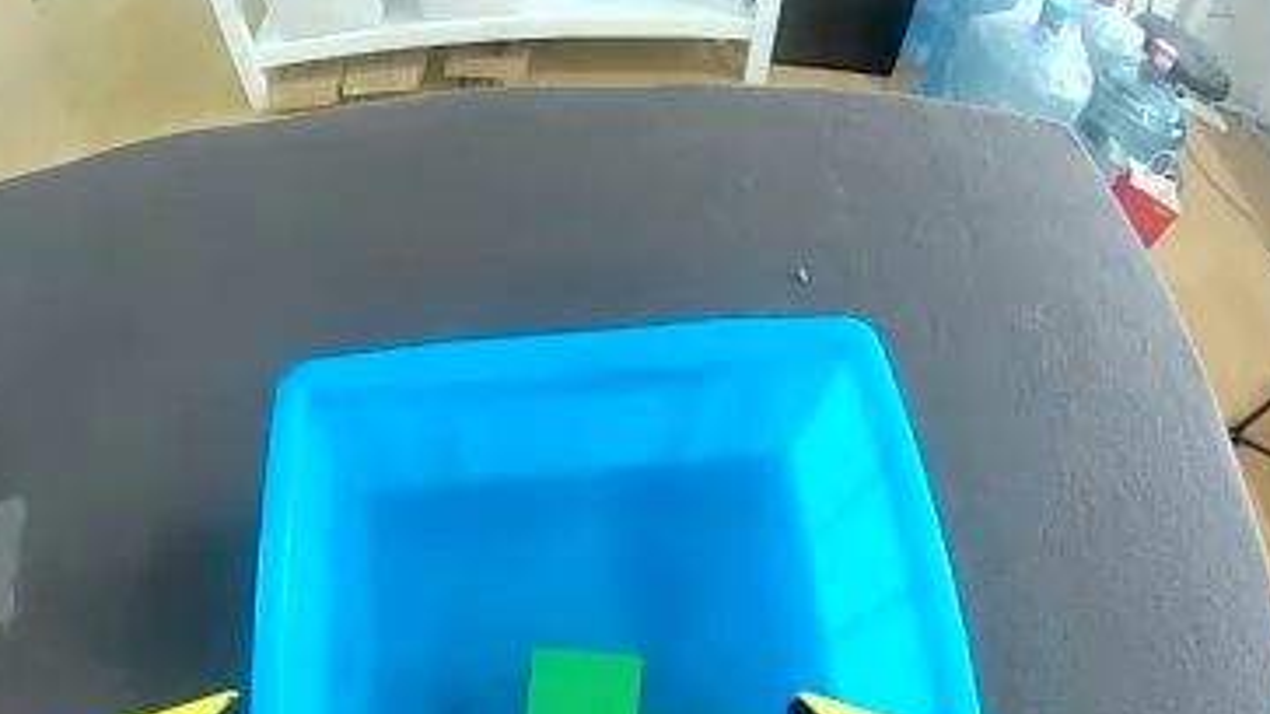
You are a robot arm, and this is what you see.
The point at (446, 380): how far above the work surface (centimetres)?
7.1 cm.

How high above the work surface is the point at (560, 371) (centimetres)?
6.9 cm.

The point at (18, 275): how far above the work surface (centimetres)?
0.0 cm.

